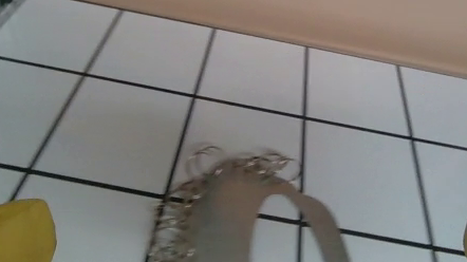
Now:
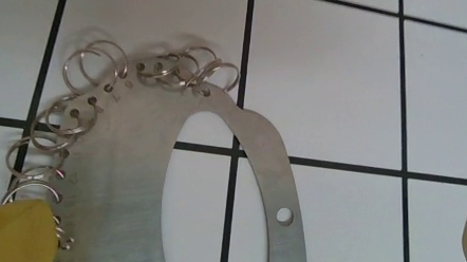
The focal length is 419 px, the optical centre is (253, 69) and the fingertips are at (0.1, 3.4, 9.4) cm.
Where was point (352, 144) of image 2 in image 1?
[386, 222]
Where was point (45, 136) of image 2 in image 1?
[175, 204]
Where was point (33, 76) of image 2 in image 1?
[168, 168]
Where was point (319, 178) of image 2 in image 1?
[364, 245]
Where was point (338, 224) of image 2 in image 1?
out of view
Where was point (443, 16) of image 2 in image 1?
[445, 139]
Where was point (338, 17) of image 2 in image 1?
[366, 138]
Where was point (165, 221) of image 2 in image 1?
out of view
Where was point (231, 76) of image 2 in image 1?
[294, 173]
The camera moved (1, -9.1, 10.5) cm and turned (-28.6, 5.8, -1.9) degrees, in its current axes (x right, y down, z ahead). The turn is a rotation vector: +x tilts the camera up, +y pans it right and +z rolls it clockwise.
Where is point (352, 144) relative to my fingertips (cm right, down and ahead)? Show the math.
Same point in image 1: (386, 222)
Lens distortion: small
Corrected for the turn = (386, 222) rotated by (28.6, -5.8, 1.9) degrees = (333, 8)
Disparity in y = 8 - 144 = -136 px
Pixels from centre = 8 - 69 = -61 px
Depth = (focal length * move down - pixels from centre * move ahead) / disparity = (419 * (-9.1) - (-61) * 10.5) / (-136) = (-3812.9 - (-640.5)) / (-136) = -3172.4 / (-136) = 23.3 cm
Right of the camera = (x - centre x) * depth / focal length = (352 - 253) * 23.3 / 419 = 5.5 cm
Down from the camera = (y - centre y) * depth / focal length = (144 - 69) * 23.3 / 419 = 4.2 cm
From the fingertips = (right, down, depth) - fingertips = (5.5, 4.2, 23.3) - (0.1, 3.4, 9.4) = (5.4, 0.8, 13.9) cm
Would closing now pinch that exact spot? no
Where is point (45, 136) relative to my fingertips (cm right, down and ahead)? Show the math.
Same point in image 1: (175, 204)
Lens distortion: small
Corrected for the turn = (175, 204) rotated by (28.6, -5.8, 1.9) degrees = (131, -13)
Disparity in y = -13 - 136 = -149 px
Pixels from centre = -13 - 69 = -82 px
Depth = (focal length * move down - pixels from centre * move ahead) / disparity = (419 * (-9.1) - (-82) * 10.5) / (-149) = (-3812.9 - (-861)) / (-149) = -2951.9 / (-149) = 19.8 cm
Right of the camera = (x - centre x) * depth / focal length = (45 - 253) * 19.8 / 419 = -9.8 cm
Down from the camera = (y - centre y) * depth / focal length = (136 - 69) * 19.8 / 419 = 3.2 cm
From the fingertips = (right, down, depth) - fingertips = (-9.8, 3.2, 19.8) - (0.1, 3.4, 9.4) = (-9.9, -0.2, 10.4) cm
Would closing now pinch that exact spot? no
